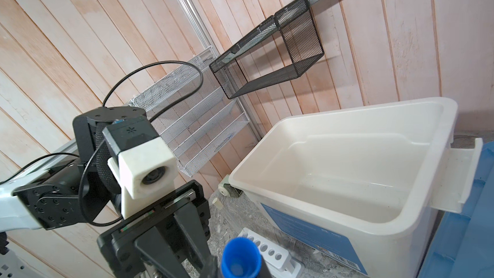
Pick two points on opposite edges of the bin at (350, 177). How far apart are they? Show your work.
True size ≈ 35.8 cm
Edge pixels: (282, 119), (452, 212)
Apparent size = √((452 - 282)² + (212 - 119)²) = 194 px
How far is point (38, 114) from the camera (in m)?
0.56
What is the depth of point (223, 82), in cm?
69.4
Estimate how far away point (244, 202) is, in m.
0.63
